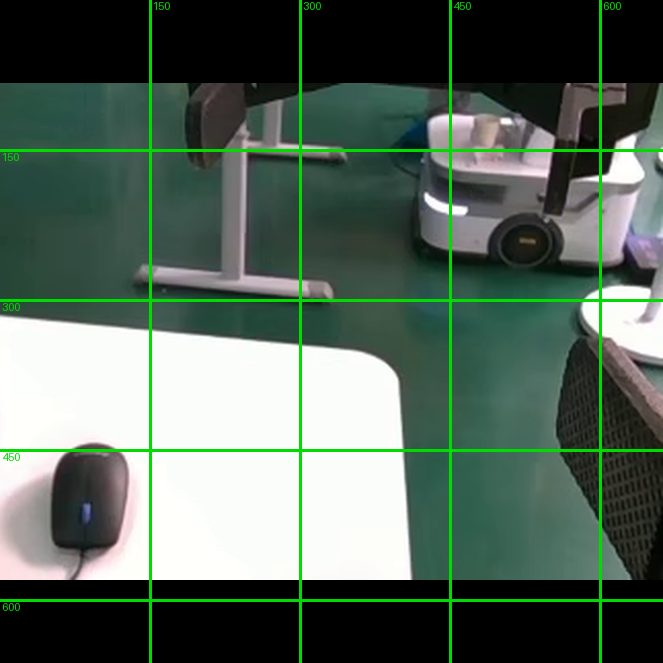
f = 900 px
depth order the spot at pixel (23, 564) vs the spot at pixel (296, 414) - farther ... spot at pixel (296, 414)
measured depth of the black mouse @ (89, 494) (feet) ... 2.3
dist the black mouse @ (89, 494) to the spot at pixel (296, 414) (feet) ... 0.8
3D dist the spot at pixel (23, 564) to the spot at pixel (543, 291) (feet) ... 7.8
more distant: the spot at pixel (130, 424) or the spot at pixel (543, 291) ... spot at pixel (543, 291)
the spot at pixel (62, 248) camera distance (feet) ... 9.2
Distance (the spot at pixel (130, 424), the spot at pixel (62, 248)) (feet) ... 7.0
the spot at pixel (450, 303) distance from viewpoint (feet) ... 9.0
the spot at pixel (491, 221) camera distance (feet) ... 9.4
